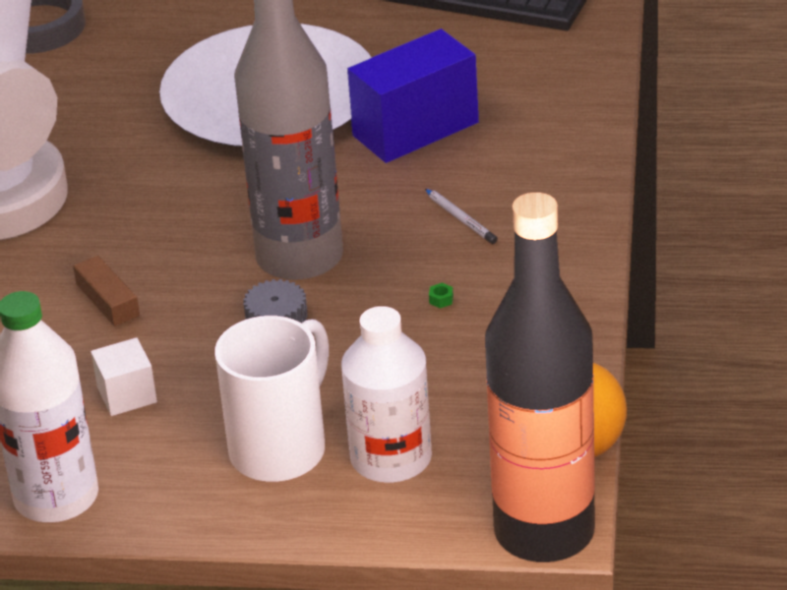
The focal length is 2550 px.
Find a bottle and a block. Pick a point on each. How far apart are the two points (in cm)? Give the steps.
Bottle: pixel (387, 400), depth: about 190.7 cm
Block: pixel (124, 377), depth: about 202.1 cm
Offset across the image: about 20.9 cm
Depth offset = 202.1 - 190.7 = 11.4 cm
Distance = sqrt(offset across the image^2 + depth offset^2) = sqrt(20.9^2 + 11.4^2) = 23.8 cm
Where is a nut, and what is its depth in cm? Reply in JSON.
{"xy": [441, 295], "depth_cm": 213.3}
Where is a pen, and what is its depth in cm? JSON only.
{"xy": [462, 216], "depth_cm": 220.5}
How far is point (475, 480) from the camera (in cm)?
195.5
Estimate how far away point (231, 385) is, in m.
1.919
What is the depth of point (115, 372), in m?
2.021
